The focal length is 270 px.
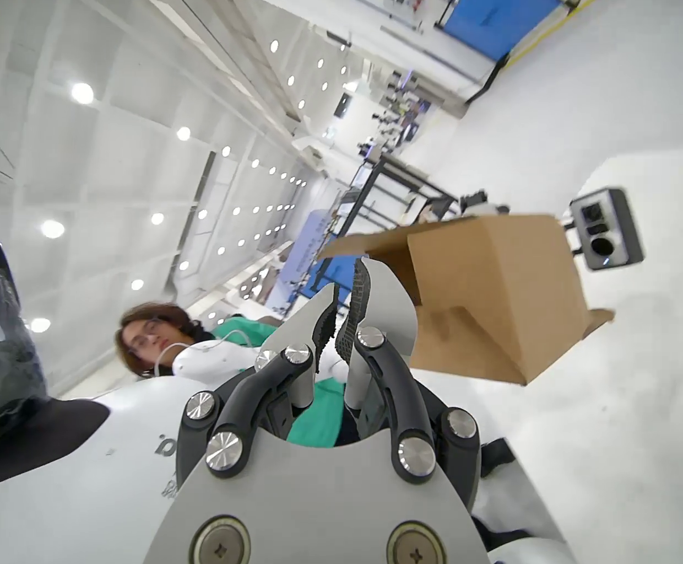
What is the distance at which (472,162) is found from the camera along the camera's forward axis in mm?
2838

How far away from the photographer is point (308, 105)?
5469mm

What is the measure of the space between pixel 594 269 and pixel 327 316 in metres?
0.248

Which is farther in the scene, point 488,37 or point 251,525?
point 488,37

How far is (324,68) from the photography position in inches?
203.71

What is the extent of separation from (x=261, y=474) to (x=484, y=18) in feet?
14.106

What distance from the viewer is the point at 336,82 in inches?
206.46

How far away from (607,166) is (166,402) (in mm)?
904

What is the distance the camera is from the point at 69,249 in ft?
9.505

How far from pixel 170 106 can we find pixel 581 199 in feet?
15.139

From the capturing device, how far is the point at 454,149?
139.37 inches

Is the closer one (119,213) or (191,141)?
(119,213)

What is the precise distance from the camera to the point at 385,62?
383.5 cm

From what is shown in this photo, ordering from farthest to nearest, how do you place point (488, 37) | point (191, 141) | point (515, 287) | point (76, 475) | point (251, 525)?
point (191, 141) → point (488, 37) → point (76, 475) → point (515, 287) → point (251, 525)

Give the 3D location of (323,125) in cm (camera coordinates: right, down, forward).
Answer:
(-44.4, -341.9, 568.1)

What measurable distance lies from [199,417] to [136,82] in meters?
4.402

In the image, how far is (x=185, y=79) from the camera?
3.352m

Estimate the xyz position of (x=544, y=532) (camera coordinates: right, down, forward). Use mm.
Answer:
(694, 854, 849)

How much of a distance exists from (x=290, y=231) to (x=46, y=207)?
4.466 metres

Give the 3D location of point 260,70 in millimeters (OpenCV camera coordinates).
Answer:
(-1416, -3628, 4297)

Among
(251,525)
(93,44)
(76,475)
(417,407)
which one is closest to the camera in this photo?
(251,525)

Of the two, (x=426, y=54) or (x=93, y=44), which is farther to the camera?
(x=426, y=54)

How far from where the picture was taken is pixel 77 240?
295.3cm
